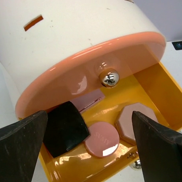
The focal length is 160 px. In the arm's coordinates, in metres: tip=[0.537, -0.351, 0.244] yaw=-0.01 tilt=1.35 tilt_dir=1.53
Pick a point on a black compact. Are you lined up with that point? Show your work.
Black compact: at (65, 127)
Where the gripper would land if lowered straight down: (81, 134)
Error right in the picture ≈ -0.023 m
Error up in the picture ≈ 0.011 m
Picture right, in the arm's axes = (cos(yaw), sin(yaw)) = (cos(-0.01), sin(-0.01)) = (1.000, -0.010)
Picture up, in the arm's axes = (-sin(yaw), cos(yaw)) = (0.010, 1.000)
Move = error right × picture right + error up × picture up = -0.023 × (1.000, -0.010) + 0.011 × (0.010, 1.000) = (-0.023, 0.011) m
Goal = tip + move = (0.537, -0.351) + (-0.023, 0.011) = (0.514, -0.340) m
Length of the move = √((-0.023)² + 0.011²) = 0.025 m
Lined up (within 0.02 m)? 0.025 ≥ 0.02, so no
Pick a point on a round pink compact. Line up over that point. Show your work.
Round pink compact: at (103, 139)
Where the gripper would land if lowered straight down: (81, 134)
Error right in the picture ≈ 0.037 m
Error up in the picture ≈ -0.004 m
Picture right, in the arm's axes = (cos(yaw), sin(yaw)) = (cos(-0.01), sin(-0.01)) = (1.000, -0.010)
Picture up, in the arm's axes = (-sin(yaw), cos(yaw)) = (0.010, 1.000)
Move = error right × picture right + error up × picture up = 0.037 × (1.000, -0.010) + (-0.004) × (0.010, 1.000) = (0.037, -0.004) m
Goal = tip + move = (0.537, -0.351) + (0.037, -0.004) = (0.574, -0.355) m
Length of the move = √(0.037² + (-0.004)²) = 0.037 m
Lined up before moving (within 0.02 m)? 0.037 ≥ 0.02, so no
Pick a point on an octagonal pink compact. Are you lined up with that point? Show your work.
Octagonal pink compact: at (126, 118)
Where the gripper would land if lowered straight down: (81, 134)
Error right in the picture ≈ 0.071 m
Error up in the picture ≈ 0.029 m
Picture right, in the arm's axes = (cos(yaw), sin(yaw)) = (cos(-0.01), sin(-0.01)) = (1.000, -0.010)
Picture up, in the arm's axes = (-sin(yaw), cos(yaw)) = (0.010, 1.000)
Move = error right × picture right + error up × picture up = 0.071 × (1.000, -0.010) + 0.029 × (0.010, 1.000) = (0.071, 0.028) m
Goal = tip + move = (0.537, -0.351) + (0.071, 0.028) = (0.608, -0.323) m
Length of the move = √(0.071² + 0.028²) = 0.076 m
Lined up (within 0.02 m)? 0.076 ≥ 0.02, so no
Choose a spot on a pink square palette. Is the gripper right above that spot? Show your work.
Pink square palette: at (87, 100)
Where the gripper would land if lowered straight down: (81, 134)
Error right in the picture ≈ 0.010 m
Error up in the picture ≈ 0.062 m
Picture right, in the arm's axes = (cos(yaw), sin(yaw)) = (cos(-0.01), sin(-0.01)) = (1.000, -0.010)
Picture up, in the arm's axes = (-sin(yaw), cos(yaw)) = (0.010, 1.000)
Move = error right × picture right + error up × picture up = 0.010 × (1.000, -0.010) + 0.062 × (0.010, 1.000) = (0.011, 0.062) m
Goal = tip + move = (0.537, -0.351) + (0.011, 0.062) = (0.548, -0.289) m
Length of the move = √(0.011² + 0.062²) = 0.063 m
Lined up (within 0.02 m)? 0.063 ≥ 0.02, so no
